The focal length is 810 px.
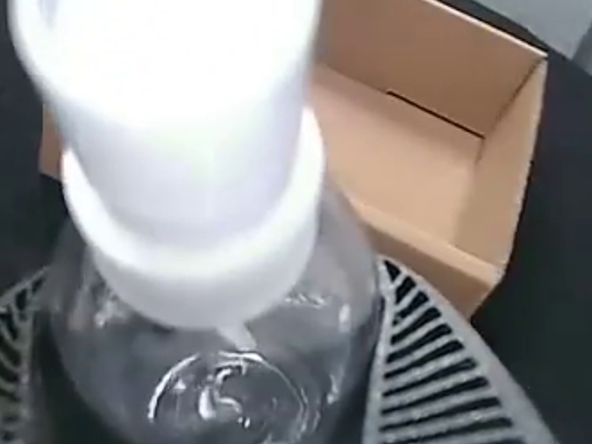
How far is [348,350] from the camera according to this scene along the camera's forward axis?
11.7cm

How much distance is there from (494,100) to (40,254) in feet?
0.696

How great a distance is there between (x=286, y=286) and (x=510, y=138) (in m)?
0.238

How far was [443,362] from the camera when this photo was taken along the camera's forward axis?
10.5 cm

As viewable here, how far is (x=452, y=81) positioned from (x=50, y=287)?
282mm

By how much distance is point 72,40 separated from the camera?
61 millimetres

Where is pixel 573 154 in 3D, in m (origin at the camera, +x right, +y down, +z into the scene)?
(0.123, -0.031, 0.379)

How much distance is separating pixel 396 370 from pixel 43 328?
0.047 meters

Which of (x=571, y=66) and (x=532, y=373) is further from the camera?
(x=571, y=66)

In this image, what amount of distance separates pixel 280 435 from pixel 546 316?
0.211m

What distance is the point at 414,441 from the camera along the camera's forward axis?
0.313 ft

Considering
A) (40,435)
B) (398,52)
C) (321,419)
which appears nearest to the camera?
(40,435)

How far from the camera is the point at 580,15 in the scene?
653mm

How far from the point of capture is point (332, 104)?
352 mm

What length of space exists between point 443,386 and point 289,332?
2.1 cm

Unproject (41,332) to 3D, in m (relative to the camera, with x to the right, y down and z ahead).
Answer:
(-0.035, 0.015, 0.109)

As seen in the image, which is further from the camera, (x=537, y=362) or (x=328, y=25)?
(x=328, y=25)

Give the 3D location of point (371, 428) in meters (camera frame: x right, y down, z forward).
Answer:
(0.008, 0.024, 0.097)

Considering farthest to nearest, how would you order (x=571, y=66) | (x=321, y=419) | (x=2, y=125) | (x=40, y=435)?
(x=571, y=66) > (x=2, y=125) > (x=321, y=419) > (x=40, y=435)

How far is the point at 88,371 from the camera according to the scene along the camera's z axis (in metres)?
0.114

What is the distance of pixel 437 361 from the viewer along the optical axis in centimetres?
10.6

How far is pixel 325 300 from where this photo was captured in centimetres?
11.2

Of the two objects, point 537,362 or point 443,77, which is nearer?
point 537,362
